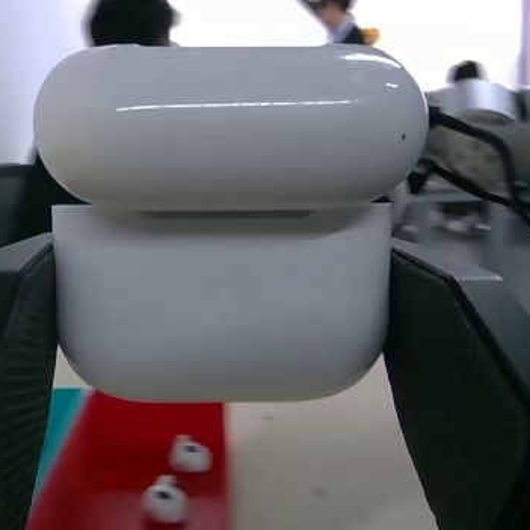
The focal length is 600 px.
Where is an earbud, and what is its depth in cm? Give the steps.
Pixel: (165, 502)
Edges: (142, 499), (186, 499)
Apparent span = 186 - 142 = 44 px
Physical span ≈ 2.2 cm
Distance from the camera = focal length × physical span / apparent span = 600 × 2.2 / 44 = 30.0 cm
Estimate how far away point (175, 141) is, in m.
0.076
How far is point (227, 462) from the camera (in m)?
0.333
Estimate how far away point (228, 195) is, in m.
0.080
